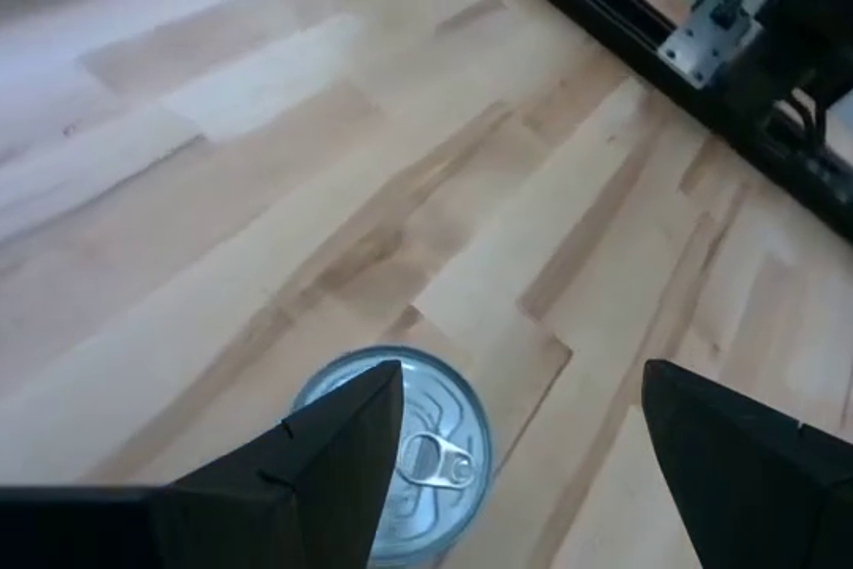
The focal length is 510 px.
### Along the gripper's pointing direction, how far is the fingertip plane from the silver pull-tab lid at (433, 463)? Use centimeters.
7.6 cm

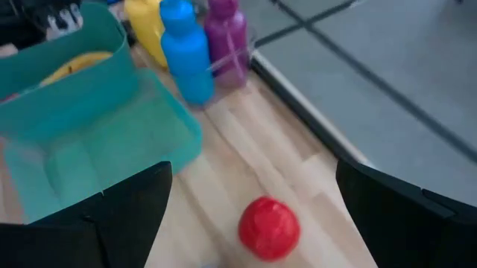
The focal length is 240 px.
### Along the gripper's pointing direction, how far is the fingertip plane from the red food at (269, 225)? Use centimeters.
13.3 cm

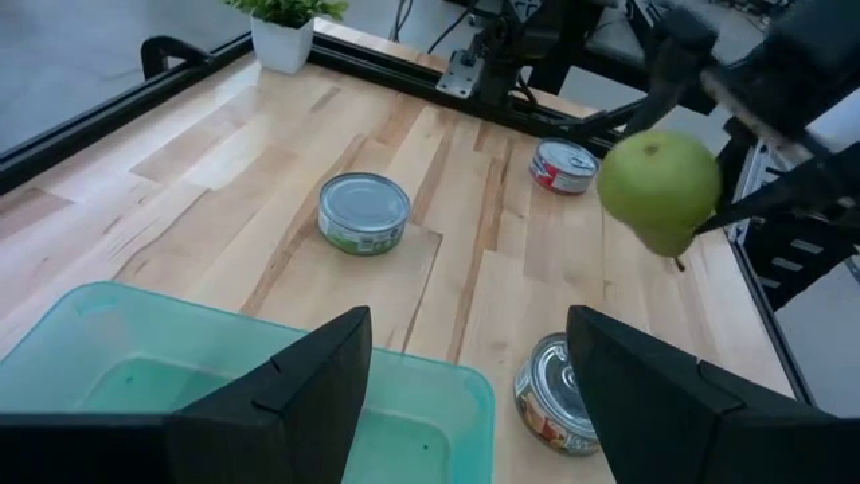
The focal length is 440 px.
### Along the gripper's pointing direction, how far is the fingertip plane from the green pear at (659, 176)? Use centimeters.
16.8 cm

